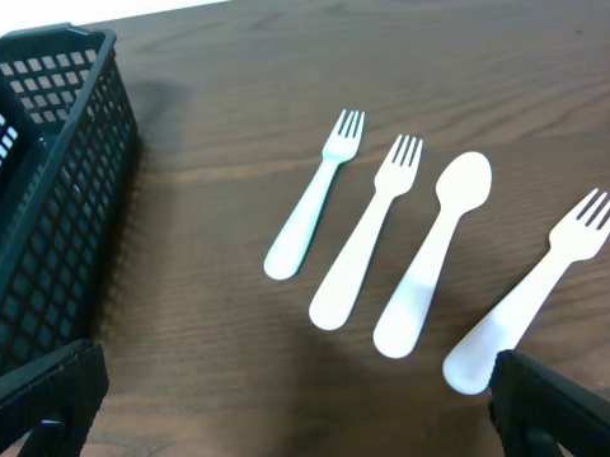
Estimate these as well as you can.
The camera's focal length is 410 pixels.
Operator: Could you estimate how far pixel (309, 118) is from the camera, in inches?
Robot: 14.1 in
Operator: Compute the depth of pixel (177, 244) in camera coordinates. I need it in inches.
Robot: 11.2 in
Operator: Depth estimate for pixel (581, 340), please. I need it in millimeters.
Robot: 214 mm
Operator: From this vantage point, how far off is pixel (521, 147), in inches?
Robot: 12.1 in
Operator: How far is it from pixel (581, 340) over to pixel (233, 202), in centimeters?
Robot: 22.8 cm
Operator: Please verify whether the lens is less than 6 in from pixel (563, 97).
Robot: no
